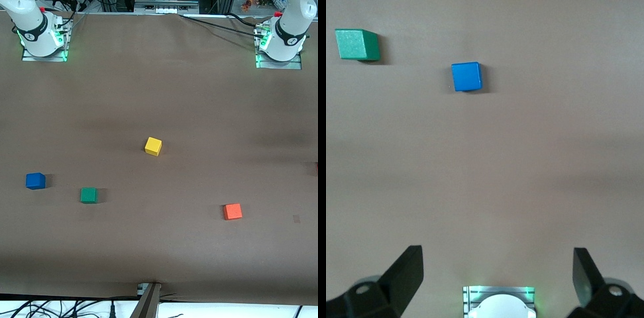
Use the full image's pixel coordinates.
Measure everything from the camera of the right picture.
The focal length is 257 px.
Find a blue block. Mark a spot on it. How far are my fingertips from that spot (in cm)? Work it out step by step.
Where the fingertips would meet: at (501, 253), depth ~ 16.4 cm
Blue block: at (466, 77), depth ~ 47.0 cm
Forward = object depth - fingertip depth = 47.0 - 16.4 = 30.6 cm
Right of the fingertips ~ -8.3 cm
Down from the fingertips ~ -21.1 cm
Straight-line distance = sqrt(forward**2 + right**2 + down**2) = sqrt(30.6**2 + (-8.3)**2 + (-21.1)**2) = 38.1 cm
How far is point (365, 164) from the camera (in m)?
0.567
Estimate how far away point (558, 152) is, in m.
0.570
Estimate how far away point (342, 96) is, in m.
0.521
